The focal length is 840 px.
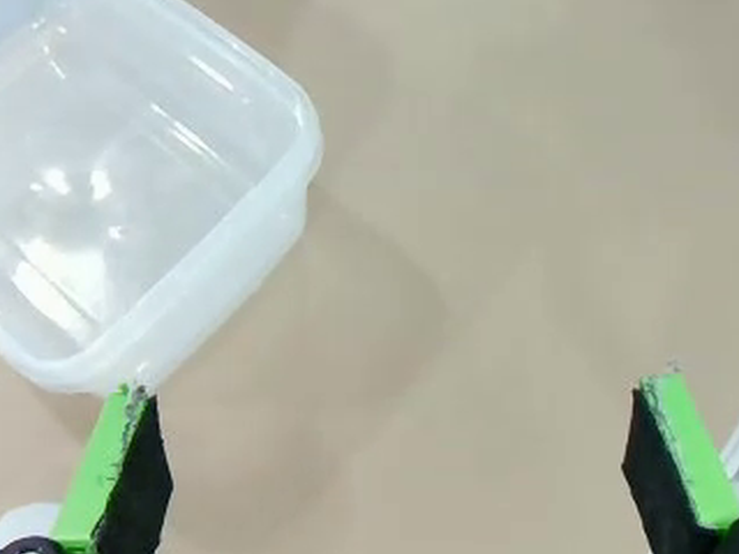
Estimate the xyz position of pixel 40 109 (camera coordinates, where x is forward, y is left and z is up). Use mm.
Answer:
(576, 244, 119)

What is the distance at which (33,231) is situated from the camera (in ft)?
1.76

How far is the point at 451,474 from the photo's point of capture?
18.29 inches

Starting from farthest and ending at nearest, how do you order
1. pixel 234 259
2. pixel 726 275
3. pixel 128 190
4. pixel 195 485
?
pixel 128 190 > pixel 726 275 > pixel 195 485 > pixel 234 259

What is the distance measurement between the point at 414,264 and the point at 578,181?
0.12 meters

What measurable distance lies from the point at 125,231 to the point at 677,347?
14.09 inches

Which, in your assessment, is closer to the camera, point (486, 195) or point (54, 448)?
point (54, 448)

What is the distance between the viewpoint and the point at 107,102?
1.893ft

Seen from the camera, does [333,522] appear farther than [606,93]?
No

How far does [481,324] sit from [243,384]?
0.15m

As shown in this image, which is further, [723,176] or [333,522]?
[723,176]

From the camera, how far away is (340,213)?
0.54 m

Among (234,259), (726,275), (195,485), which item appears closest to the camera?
(234,259)

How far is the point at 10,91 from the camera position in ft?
1.92

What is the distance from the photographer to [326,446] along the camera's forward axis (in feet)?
1.56

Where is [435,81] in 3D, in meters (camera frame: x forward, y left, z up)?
(0.578, -0.046, 0.137)

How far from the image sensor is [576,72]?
576 millimetres

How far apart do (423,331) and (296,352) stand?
0.252ft

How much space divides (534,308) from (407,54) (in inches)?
8.38

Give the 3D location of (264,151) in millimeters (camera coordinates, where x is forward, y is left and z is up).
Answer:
(505, 65, 76)

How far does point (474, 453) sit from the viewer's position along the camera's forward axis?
468 millimetres

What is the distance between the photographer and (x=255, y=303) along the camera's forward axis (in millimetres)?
514

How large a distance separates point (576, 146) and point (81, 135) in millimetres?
346
